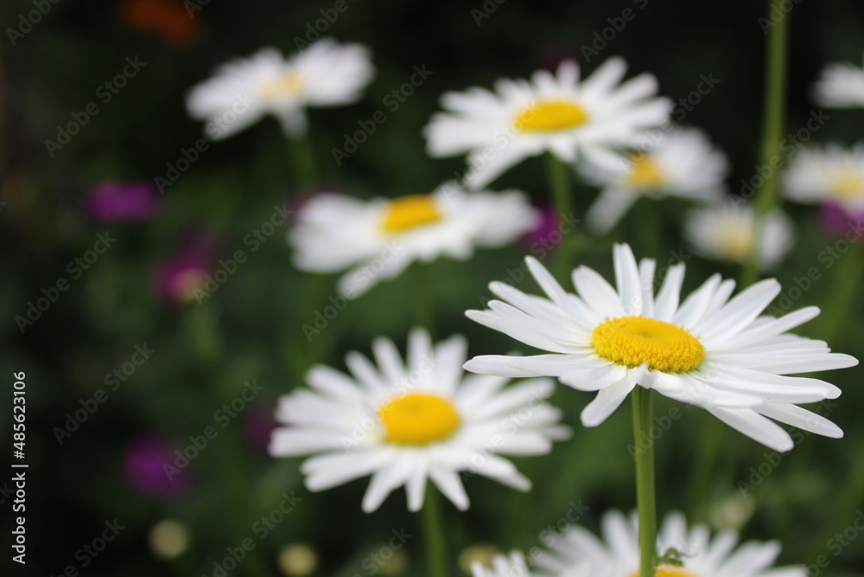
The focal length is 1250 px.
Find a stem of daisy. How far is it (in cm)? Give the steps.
Position in the image: (562, 209)
Edges: (556, 157), (565, 276)
Apparent span = √((565 - 556)² + (276 - 157)²) = 119 px
Physical span ≈ 3.0 cm
Depth = focal length × physical span / apparent span = 1250 × 3.0 / 119 = 31.5 cm
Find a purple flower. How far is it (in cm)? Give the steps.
Position in the image: (123, 201)
Edges: (87, 203), (158, 200)
Apparent span = √((158 - 87)² + (203 - 200)²) = 71 px
Physical span ≈ 2.5 cm
Depth = focal length × physical span / apparent span = 1250 × 2.5 / 71 = 44.0 cm
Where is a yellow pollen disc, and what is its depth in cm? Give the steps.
Position in the image: (647, 344)
Edges: (591, 335), (704, 354)
Apparent span = √((704 - 591)² + (354 - 335)²) = 115 px
Physical span ≈ 2.0 cm
Depth = focal length × physical span / apparent span = 1250 × 2.0 / 115 = 21.7 cm
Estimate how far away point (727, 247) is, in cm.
46.4
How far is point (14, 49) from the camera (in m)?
0.562
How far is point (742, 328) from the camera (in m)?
0.233
